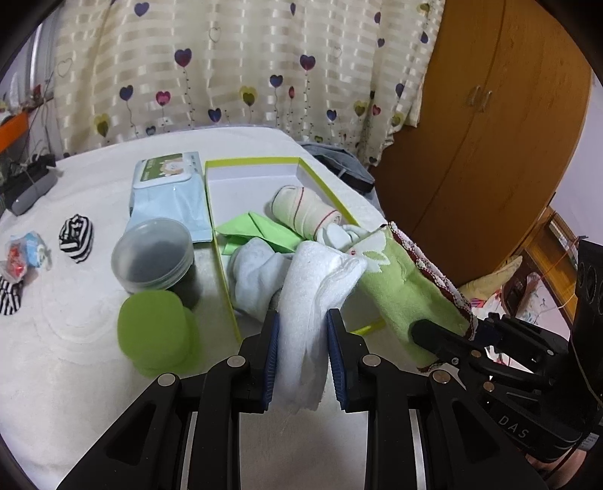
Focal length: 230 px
How far back from the lens is point <163, 253>?
A) 63 millimeters
B) 238 millimeters
C) 98 millimeters
D) 153 millimeters
D
Is point <219, 203> farther from the camera than point <405, 268>?
A) No
B) Yes
B
Depth reading at point <374, 265>?
A) 349 millimeters
B) 159 millimeters
B
Estimate how far from the lens point <301, 265> is.
A) 289 millimeters
B) 634 millimeters
C) 132 millimeters
D) 60 millimeters
C
Estimate the distance from the camera to point <259, 361>.
A) 231 millimeters
B) 47 millimeters
C) 80 millimeters
D) 136 millimeters
C
Please report the distance between the lens and point <160, 203>.
A) 184 millimeters
B) 130 millimeters
A
